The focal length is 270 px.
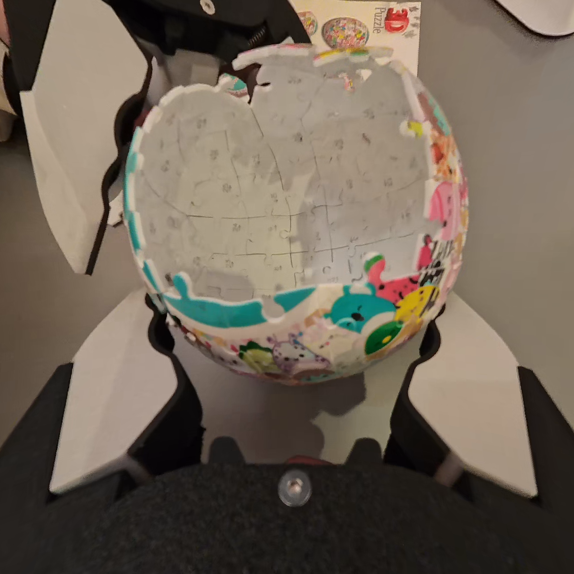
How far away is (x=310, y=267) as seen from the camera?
6.8cm

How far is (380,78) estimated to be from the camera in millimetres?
82

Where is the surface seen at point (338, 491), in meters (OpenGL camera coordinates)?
(0.009, -0.037, -0.046)

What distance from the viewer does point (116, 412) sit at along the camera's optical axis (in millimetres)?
65

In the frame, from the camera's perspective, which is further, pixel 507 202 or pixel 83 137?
pixel 507 202

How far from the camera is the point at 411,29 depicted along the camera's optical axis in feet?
0.88

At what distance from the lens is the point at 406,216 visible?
2.82 inches

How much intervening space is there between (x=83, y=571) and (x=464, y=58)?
1.249 ft

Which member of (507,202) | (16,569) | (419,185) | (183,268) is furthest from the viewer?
(507,202)

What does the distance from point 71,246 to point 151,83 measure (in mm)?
93

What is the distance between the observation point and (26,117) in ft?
0.29

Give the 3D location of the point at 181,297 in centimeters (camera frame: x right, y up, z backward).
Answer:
(-3.0, -0.3, -8.1)

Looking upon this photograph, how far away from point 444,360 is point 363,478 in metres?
0.05

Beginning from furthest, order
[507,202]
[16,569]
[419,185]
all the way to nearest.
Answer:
[507,202]
[419,185]
[16,569]

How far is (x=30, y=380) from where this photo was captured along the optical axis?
208 millimetres

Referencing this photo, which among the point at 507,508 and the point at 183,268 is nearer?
the point at 507,508

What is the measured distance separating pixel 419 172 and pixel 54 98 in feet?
0.37

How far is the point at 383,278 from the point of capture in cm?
6.8

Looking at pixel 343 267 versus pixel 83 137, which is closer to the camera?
pixel 343 267

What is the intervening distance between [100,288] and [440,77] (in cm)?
34.6

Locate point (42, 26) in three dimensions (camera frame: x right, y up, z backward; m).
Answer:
(-0.074, 0.079, -0.090)

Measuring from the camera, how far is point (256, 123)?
0.10 metres

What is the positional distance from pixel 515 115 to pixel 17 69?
0.32m
